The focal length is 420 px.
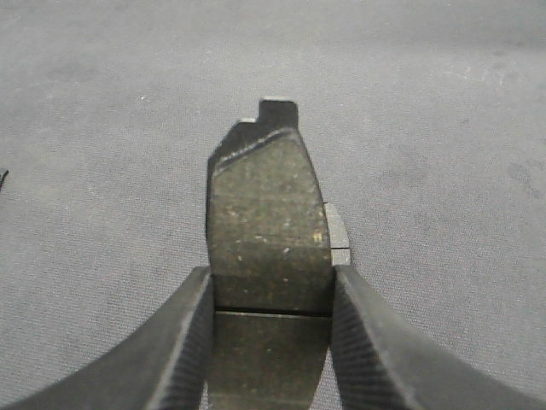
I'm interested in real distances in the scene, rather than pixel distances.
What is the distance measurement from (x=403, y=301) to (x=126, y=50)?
0.526 m

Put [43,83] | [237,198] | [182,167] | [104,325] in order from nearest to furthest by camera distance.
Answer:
[237,198] → [104,325] → [182,167] → [43,83]

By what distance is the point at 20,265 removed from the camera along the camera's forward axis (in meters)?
0.405

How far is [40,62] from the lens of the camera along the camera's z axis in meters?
0.629

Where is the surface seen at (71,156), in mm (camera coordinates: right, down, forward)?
(-241, -43, 505)

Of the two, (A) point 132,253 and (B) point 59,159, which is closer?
(A) point 132,253

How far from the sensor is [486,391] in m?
0.062

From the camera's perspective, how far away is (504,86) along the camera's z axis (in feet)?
1.745

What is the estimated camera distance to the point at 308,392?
0.418ft

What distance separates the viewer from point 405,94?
1.750 ft

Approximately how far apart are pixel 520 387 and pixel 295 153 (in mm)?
291

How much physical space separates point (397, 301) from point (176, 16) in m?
0.573

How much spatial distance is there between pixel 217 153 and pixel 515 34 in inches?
25.16

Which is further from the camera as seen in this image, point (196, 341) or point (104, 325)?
point (104, 325)

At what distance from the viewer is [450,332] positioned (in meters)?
0.345

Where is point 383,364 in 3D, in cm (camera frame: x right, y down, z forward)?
(1.8, 2.8, 7.0)

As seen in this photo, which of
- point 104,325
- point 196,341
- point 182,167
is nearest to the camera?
point 196,341

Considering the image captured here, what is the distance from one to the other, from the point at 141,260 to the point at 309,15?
18.06 inches

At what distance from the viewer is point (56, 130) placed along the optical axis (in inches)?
21.13

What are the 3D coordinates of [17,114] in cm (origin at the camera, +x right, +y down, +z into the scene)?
(-33.9, -10.4, 56.1)

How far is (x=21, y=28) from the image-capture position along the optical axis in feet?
2.386

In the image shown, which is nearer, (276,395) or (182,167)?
(276,395)

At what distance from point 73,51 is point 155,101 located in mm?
204
